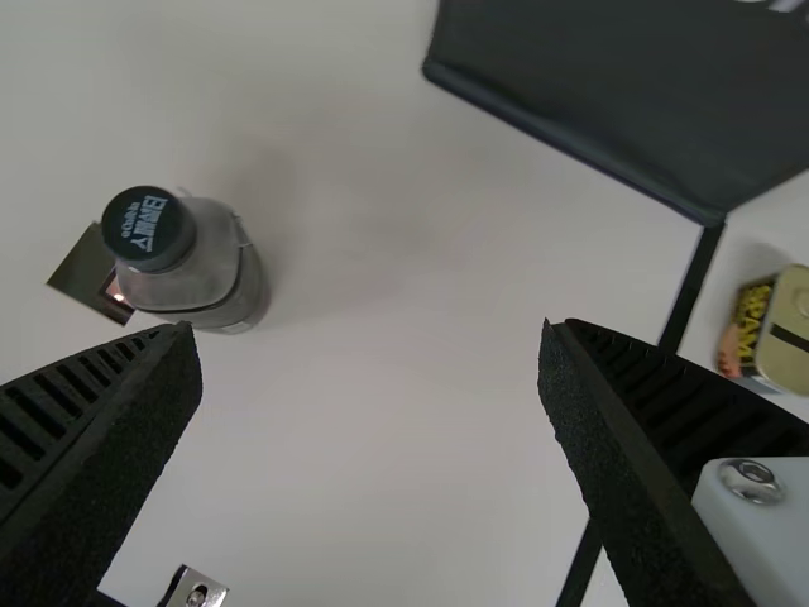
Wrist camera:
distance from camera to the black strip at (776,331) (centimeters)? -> That's 37.5 cm.
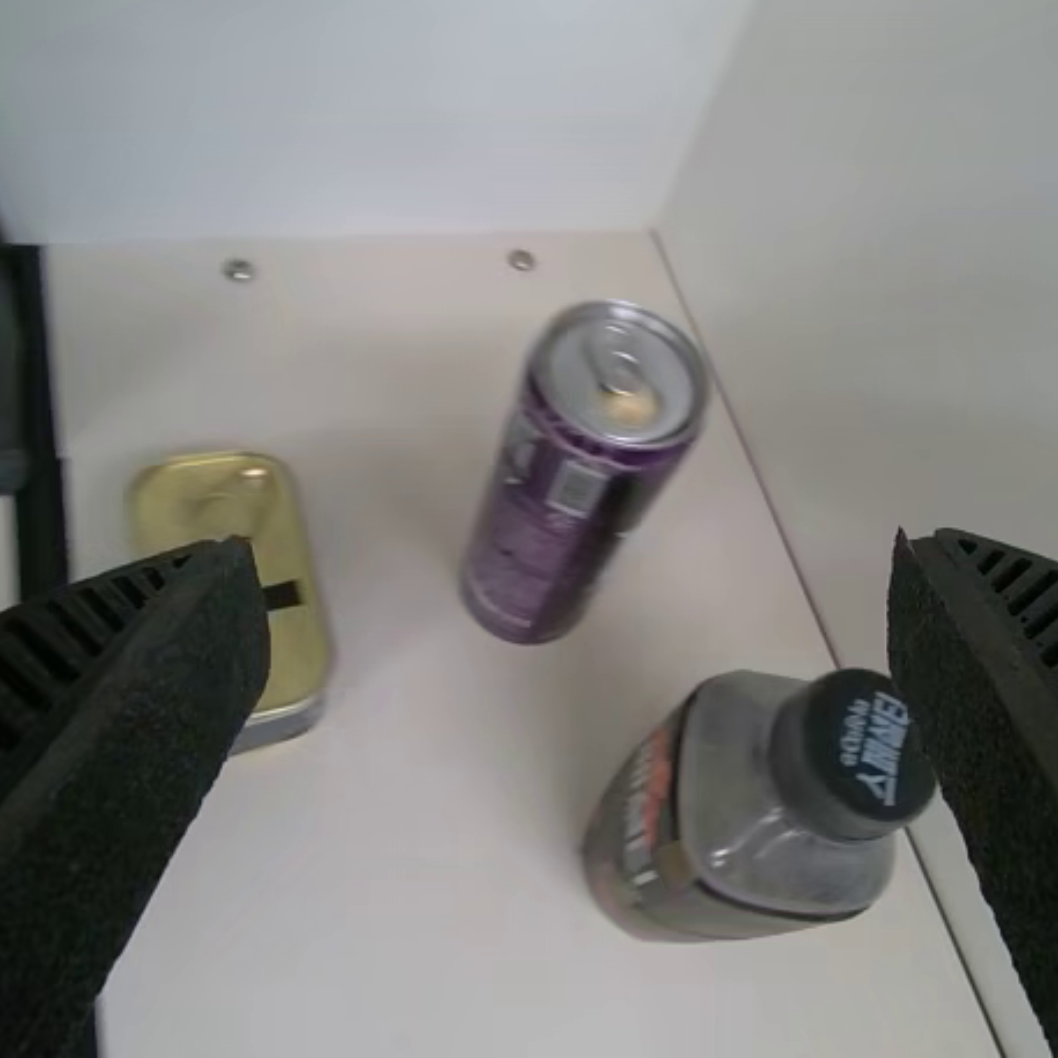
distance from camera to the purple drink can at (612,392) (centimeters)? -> That's 26.9 cm.
